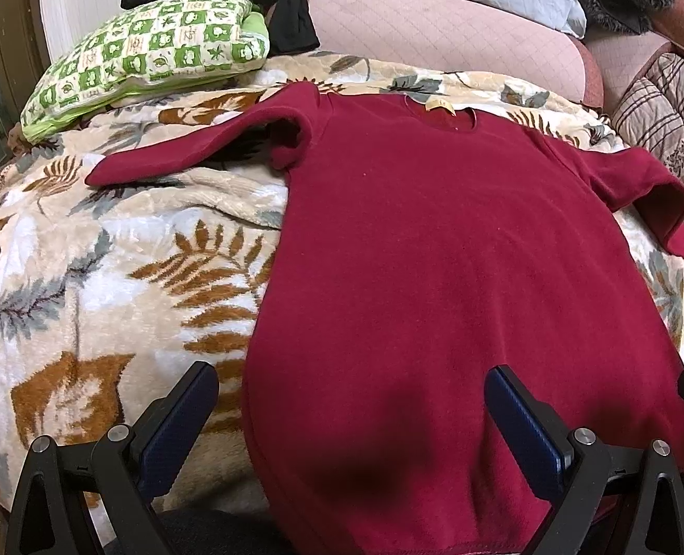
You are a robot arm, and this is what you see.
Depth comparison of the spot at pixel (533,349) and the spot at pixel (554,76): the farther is the spot at pixel (554,76).
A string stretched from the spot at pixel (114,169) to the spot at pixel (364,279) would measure 31.1cm.
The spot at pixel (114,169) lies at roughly 28.2cm from the camera.
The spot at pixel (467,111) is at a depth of 41.0cm.
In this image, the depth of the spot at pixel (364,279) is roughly 20.2cm.
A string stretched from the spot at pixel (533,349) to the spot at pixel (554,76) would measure 66.2cm.
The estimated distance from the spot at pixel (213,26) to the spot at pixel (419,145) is 38.2cm.
